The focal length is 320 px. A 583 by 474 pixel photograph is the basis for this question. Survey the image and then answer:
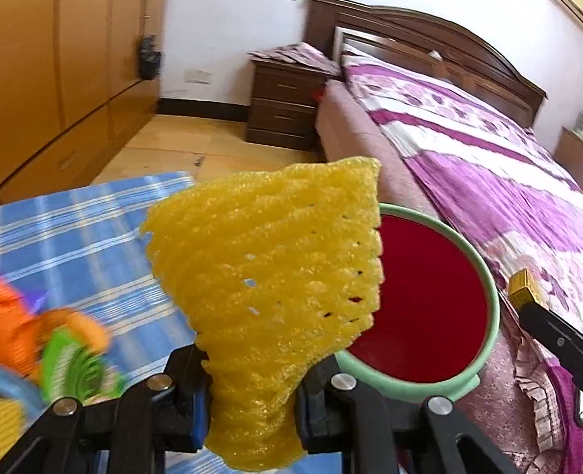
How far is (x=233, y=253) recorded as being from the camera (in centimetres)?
7.1

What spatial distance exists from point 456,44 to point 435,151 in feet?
5.140

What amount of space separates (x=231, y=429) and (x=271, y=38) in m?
2.160

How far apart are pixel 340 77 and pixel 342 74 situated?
0.021 meters

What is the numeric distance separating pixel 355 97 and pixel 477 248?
3.748ft

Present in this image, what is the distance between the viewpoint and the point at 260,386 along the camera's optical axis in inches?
2.87

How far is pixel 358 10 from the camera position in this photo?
1626 mm

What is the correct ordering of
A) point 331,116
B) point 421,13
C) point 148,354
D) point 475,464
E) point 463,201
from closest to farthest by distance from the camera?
point 475,464
point 148,354
point 463,201
point 331,116
point 421,13

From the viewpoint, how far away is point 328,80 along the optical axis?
167.3cm

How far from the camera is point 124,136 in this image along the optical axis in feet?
4.972

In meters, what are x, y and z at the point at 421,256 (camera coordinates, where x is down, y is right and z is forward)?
(0.025, 0.172, 0.394)

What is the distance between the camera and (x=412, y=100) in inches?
59.31

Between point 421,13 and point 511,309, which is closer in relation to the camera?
point 511,309

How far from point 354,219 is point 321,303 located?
0.021 m

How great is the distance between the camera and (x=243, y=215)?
0.071 m

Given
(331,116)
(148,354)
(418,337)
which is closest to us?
(148,354)

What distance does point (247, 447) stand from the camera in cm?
7.3

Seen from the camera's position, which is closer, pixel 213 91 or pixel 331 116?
pixel 331 116

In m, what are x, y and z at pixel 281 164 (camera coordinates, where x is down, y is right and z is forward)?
(-0.403, -0.052, 1.737)

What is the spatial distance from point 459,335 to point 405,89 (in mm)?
1621

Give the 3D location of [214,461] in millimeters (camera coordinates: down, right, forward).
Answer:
(145, -45, 164)

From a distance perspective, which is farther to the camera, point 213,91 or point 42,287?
point 213,91

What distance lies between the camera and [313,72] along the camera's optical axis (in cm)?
161.9
